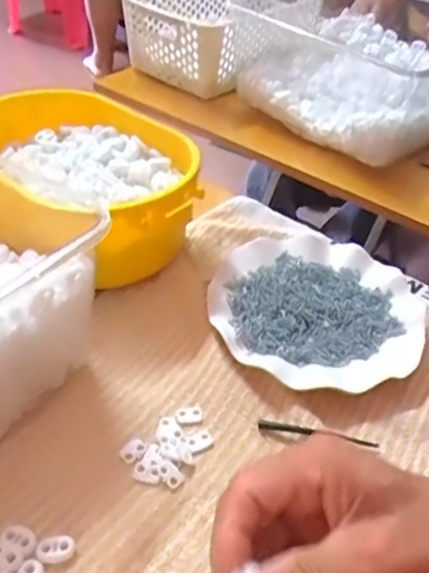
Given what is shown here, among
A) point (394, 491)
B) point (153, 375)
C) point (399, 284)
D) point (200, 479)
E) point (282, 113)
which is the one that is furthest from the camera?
point (282, 113)

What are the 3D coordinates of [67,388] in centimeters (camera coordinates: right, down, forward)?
(-11.2, 7.8, 43.5)

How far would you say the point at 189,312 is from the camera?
0.499 meters

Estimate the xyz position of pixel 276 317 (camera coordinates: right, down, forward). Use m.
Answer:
(0.052, 0.026, 0.480)

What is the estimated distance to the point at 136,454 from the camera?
1.297 feet

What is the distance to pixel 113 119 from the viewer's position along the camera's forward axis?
57.3 cm

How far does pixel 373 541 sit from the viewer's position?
24.2cm

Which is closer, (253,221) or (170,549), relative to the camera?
(170,549)

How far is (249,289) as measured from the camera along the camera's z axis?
19.90 inches

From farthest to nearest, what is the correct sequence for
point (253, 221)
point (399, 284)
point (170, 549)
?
point (253, 221)
point (399, 284)
point (170, 549)

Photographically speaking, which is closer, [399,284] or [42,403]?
[42,403]

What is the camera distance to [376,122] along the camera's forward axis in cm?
66.6

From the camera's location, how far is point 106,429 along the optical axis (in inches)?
16.24

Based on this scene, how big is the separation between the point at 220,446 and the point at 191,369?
7.7cm

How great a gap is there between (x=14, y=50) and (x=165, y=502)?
2400 millimetres

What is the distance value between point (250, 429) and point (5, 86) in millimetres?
2362

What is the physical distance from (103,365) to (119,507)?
120 millimetres

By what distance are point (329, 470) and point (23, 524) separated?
20.7cm

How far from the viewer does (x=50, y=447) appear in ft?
1.310

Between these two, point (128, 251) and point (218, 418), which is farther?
point (128, 251)

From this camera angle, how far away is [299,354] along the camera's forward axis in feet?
1.503

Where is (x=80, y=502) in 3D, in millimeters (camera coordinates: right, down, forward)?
(-87, 139, 370)

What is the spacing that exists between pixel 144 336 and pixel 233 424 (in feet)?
0.370
